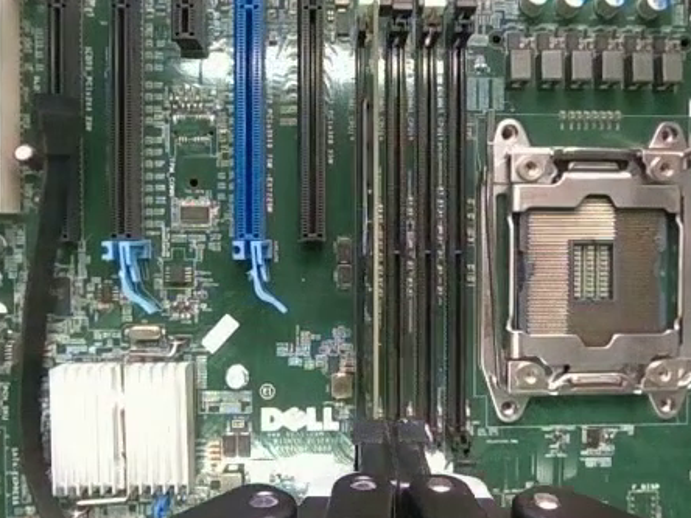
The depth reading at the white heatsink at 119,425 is 20.1 centimetres.
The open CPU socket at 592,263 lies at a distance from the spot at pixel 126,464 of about 17.0 centimetres.
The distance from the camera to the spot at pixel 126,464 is 20.1 centimetres.
